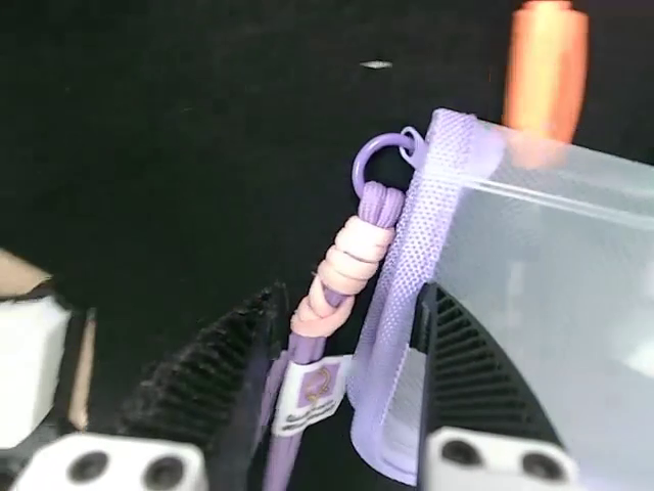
The depth at the spot at pixel (229, 112) is 13.8 cm.
Going straight from the spot at pixel (544, 259) to the spot at pixel (142, 327) covers 13.8 cm.
A straight line from the spot at pixel (196, 89) to the spot at pixel (179, 71) would be 0.7 cm long.
Looking through the camera, the spot at pixel (179, 71) is about 13.4 cm away.
